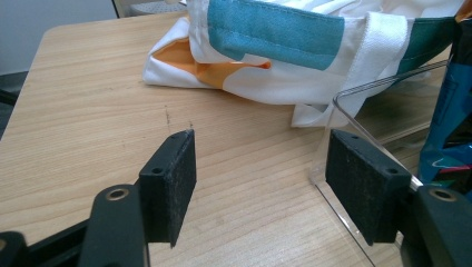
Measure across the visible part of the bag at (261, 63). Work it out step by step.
Real span ≈ 25.3 cm
Edges: (146, 63), (424, 63)
Span in pixels = 424 - 146 = 278 px
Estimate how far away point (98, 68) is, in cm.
30.7
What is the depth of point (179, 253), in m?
0.156
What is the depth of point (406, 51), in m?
0.159
